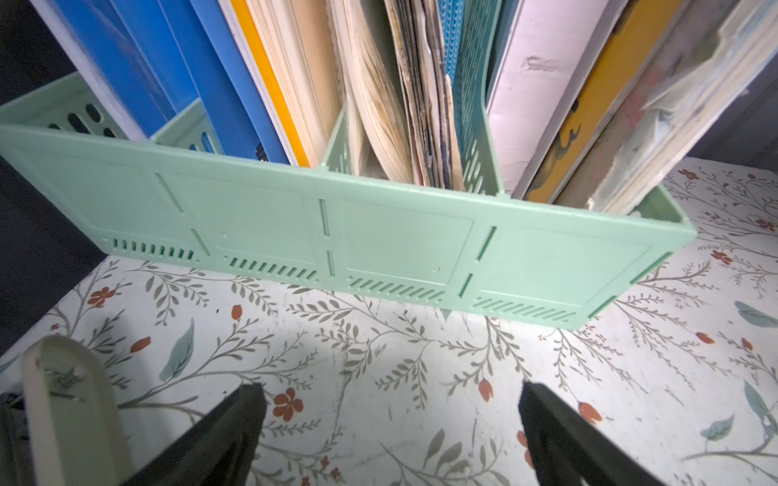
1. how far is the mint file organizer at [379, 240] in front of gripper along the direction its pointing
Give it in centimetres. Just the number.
6.9
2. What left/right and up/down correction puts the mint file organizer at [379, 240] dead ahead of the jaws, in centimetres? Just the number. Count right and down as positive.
[-0.5, -2.3]
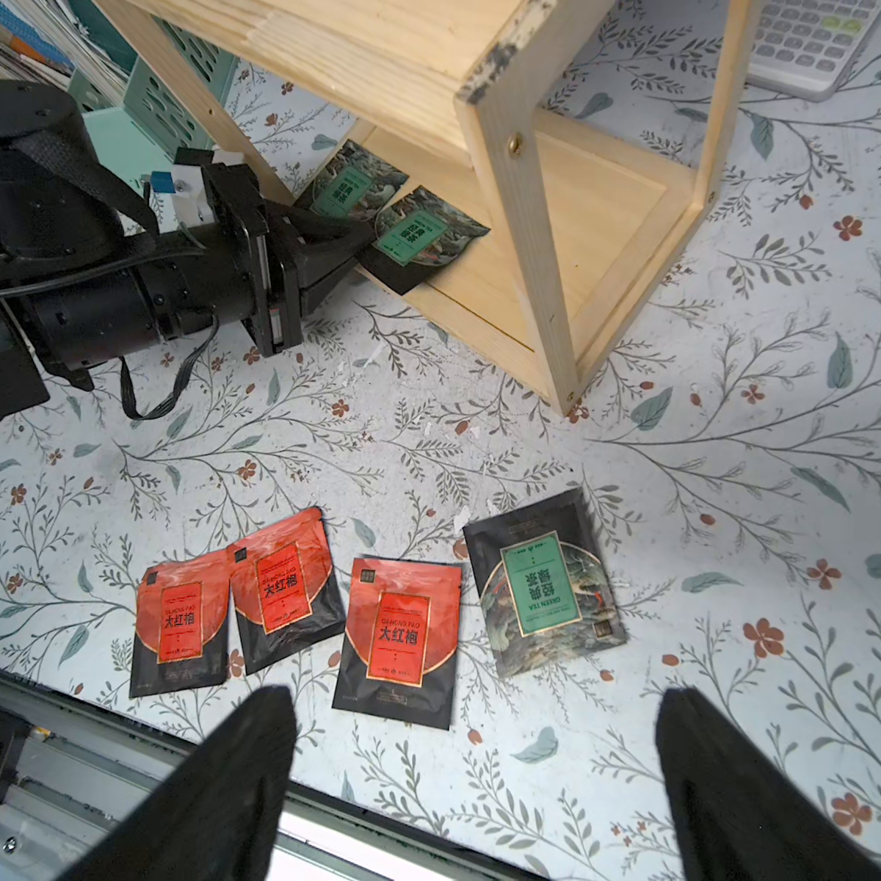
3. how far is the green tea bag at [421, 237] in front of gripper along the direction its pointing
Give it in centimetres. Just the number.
33.8
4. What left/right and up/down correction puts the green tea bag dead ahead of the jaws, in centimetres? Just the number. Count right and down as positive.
[-4.8, -4.3]
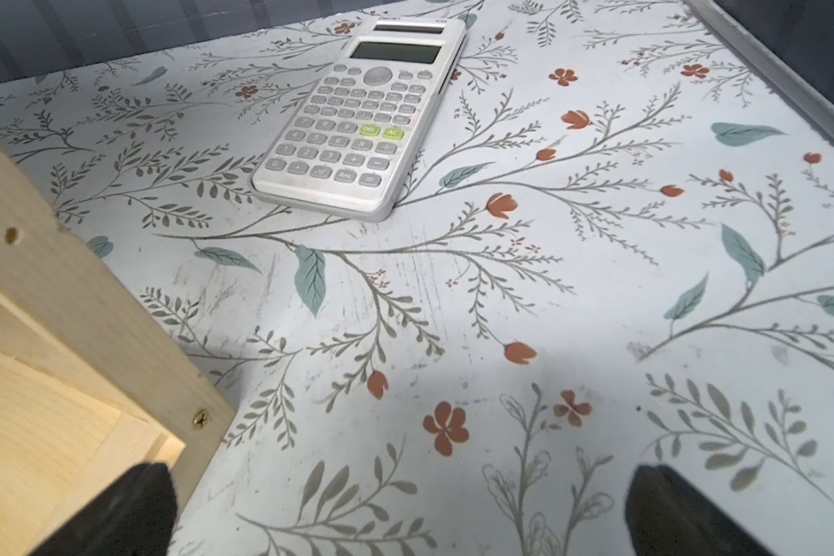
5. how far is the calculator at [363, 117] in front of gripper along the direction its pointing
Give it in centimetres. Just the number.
21.7
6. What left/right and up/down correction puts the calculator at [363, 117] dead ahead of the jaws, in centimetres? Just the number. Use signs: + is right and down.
[-2.7, -0.6]
